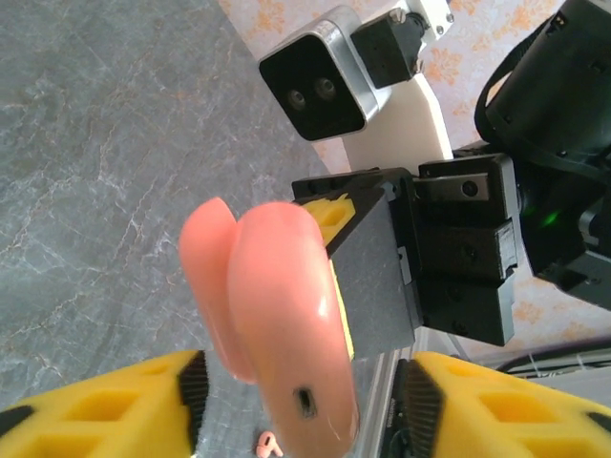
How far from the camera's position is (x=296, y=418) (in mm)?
79

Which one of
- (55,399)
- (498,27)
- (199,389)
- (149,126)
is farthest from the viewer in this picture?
(498,27)

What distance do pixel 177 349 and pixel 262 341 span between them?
271 mm

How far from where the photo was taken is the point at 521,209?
19.7 cm

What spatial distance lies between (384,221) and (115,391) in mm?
92

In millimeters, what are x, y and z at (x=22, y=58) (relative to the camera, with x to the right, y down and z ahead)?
(-221, -136, 295)

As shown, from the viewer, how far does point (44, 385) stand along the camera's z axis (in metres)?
0.234

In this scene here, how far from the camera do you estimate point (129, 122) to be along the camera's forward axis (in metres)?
0.353

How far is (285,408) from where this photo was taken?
0.078m

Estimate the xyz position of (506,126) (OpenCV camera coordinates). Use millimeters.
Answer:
(99, -50, 179)

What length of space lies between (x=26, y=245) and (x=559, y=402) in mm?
299

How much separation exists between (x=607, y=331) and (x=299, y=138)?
25.88 inches

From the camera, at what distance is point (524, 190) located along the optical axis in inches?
7.59

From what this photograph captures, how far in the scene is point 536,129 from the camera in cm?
17.0

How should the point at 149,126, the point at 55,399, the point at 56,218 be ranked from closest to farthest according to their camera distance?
the point at 55,399 < the point at 56,218 < the point at 149,126

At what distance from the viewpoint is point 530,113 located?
0.554 ft

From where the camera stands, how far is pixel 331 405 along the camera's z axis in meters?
0.077

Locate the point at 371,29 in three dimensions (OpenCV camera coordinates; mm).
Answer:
(24, -69, 128)

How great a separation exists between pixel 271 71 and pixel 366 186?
61 mm

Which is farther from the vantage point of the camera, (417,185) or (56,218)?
(56,218)

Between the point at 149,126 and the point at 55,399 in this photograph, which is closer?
the point at 55,399

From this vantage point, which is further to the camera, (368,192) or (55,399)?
(368,192)

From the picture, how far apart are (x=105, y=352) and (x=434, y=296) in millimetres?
236
